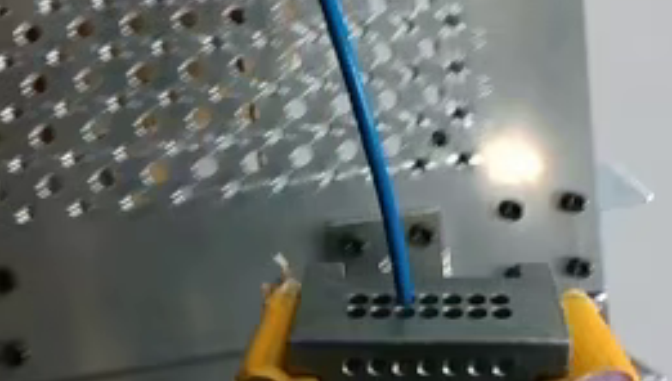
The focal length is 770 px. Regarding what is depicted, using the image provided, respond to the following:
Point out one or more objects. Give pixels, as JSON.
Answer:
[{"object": "blue cable", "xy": [351, 65]}, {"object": "grey connector", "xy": [428, 328]}]

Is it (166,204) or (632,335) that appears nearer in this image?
(166,204)

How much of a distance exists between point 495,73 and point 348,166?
0.076 metres

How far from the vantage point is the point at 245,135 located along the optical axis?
330 mm

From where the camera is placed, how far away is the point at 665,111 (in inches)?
13.98

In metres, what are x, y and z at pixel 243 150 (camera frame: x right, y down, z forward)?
(-0.038, -0.017, 0.330)

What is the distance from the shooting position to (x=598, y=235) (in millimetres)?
342

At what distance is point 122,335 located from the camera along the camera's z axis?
1.087ft

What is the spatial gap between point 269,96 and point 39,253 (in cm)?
11.1

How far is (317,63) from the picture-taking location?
33.0 centimetres

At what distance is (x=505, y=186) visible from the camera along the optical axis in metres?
0.340

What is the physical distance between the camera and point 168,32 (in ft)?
1.066

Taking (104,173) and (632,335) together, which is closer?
(104,173)

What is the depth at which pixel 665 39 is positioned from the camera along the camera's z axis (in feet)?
1.153

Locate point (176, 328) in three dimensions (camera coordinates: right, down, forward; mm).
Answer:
(-66, 58, 333)

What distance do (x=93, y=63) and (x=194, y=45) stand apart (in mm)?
40

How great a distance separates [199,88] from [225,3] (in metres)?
0.036
